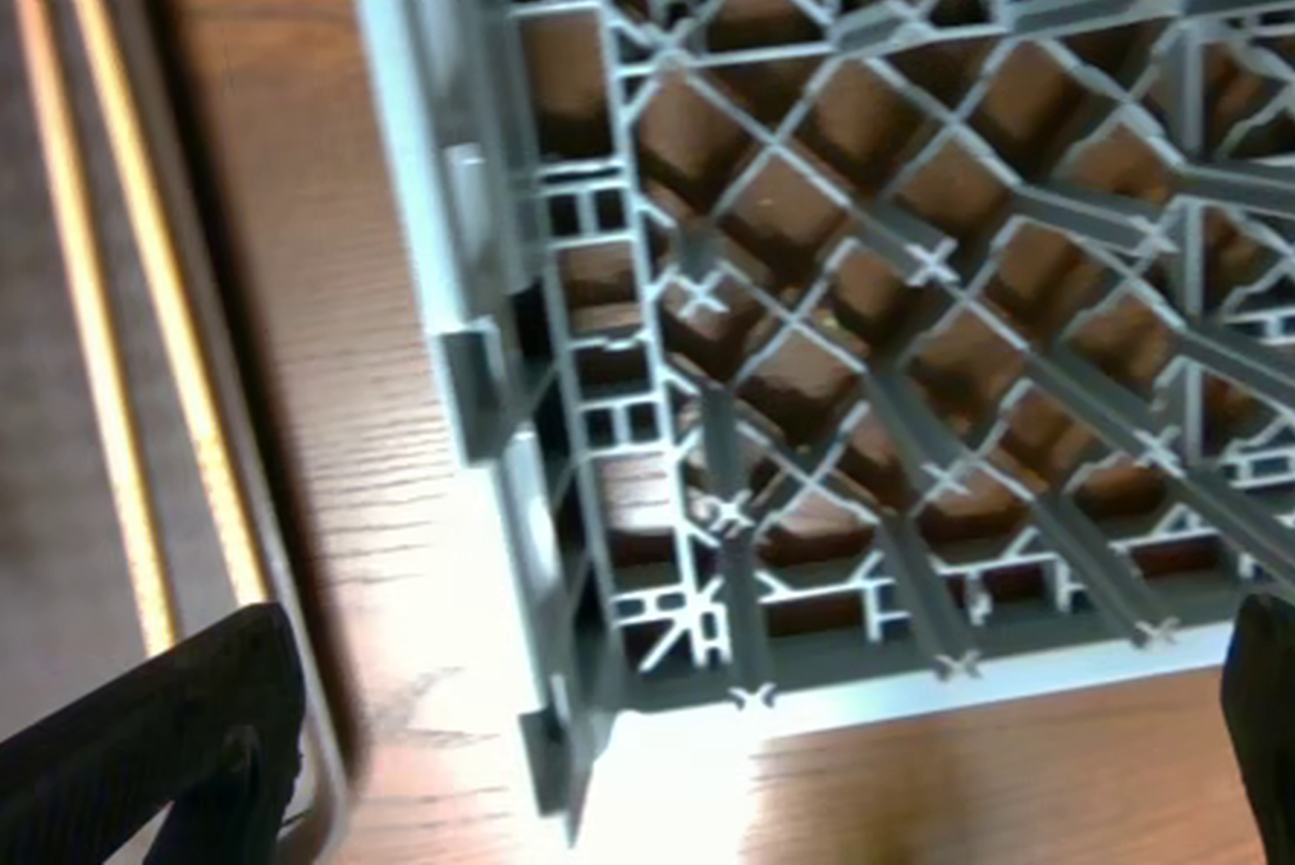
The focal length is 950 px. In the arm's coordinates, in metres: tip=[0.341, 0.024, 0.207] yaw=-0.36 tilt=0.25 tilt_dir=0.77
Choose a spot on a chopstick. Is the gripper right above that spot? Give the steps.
Chopstick: at (117, 429)
Spot straight below the gripper: (702, 310)
Gap right in the image ≈ -0.183 m
Gap up in the image ≈ -0.036 m
Image right, in the arm's axes = (cos(yaw), sin(yaw)) = (cos(-0.36), sin(-0.36)) = (0.936, -0.352)
Image up, in the arm's axes = (-sin(yaw), cos(yaw)) = (0.352, 0.936)
Move = gap right × image right + gap up × image up = -0.183 × (0.936, -0.352) + (-0.036) × (0.352, 0.936) = (-0.184, 0.031) m
Goal = tip + move = (0.341, 0.024) + (-0.184, 0.031) = (0.157, 0.055) m
Distance to move = √((-0.184)² + 0.031²) = 0.187 m
Lined up (within 0.02 m)? 0.187 ≥ 0.02, so no
